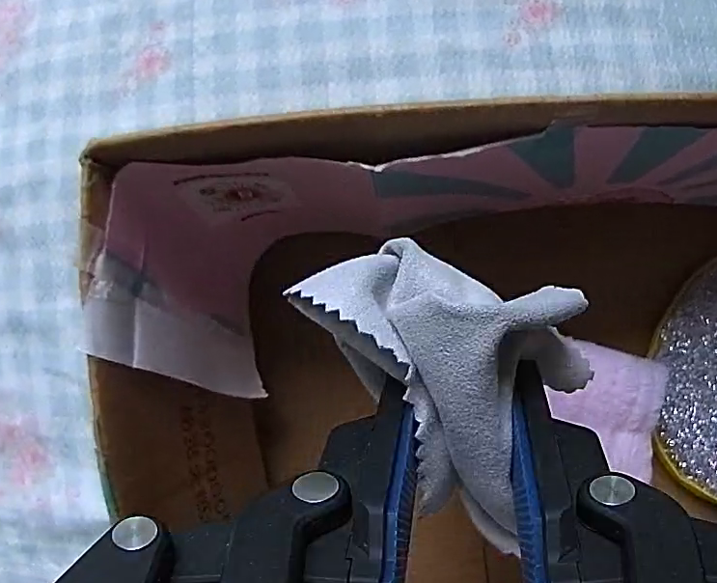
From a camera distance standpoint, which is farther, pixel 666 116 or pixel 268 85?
pixel 268 85

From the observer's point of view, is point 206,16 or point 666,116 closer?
point 666,116

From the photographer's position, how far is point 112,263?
12.6 centimetres

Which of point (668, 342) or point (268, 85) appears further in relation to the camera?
point (268, 85)

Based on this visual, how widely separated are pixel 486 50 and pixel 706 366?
14.6 cm

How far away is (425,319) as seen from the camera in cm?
10.1

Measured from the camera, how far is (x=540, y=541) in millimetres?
72

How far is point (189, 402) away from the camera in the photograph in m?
0.156

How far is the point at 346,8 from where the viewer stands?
8.43 inches

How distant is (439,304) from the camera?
10.1cm

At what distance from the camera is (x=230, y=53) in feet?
0.713

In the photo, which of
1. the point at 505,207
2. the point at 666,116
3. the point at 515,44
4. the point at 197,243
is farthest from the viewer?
the point at 515,44

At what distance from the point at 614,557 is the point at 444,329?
0.048 meters

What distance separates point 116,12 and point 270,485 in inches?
7.91

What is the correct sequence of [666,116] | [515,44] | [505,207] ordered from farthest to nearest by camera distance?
[515,44], [505,207], [666,116]

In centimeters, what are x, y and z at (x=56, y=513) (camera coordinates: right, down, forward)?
(-13.4, 9.7, 22.2)

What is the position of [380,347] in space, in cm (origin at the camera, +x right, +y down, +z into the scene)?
(0.4, 1.0, 10.2)

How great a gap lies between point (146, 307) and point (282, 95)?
0.112m

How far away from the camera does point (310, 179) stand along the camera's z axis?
143 millimetres

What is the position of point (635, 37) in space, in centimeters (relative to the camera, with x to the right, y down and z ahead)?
(10.9, -10.2, 20.4)

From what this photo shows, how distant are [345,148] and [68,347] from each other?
6.28 inches

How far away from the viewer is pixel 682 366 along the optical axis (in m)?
0.190

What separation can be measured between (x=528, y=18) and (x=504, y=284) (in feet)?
0.345
